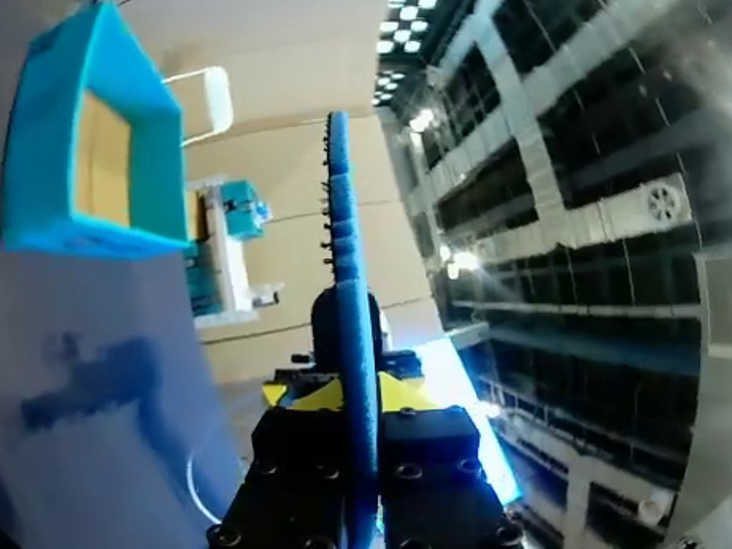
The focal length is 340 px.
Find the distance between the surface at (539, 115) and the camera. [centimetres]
375.9 centimetres
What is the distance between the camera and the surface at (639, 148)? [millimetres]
2676 millimetres
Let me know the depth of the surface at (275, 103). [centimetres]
250.3 centimetres
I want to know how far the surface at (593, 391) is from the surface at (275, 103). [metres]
5.413 metres
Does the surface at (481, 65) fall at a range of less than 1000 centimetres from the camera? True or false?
true
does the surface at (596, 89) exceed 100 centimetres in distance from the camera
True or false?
true
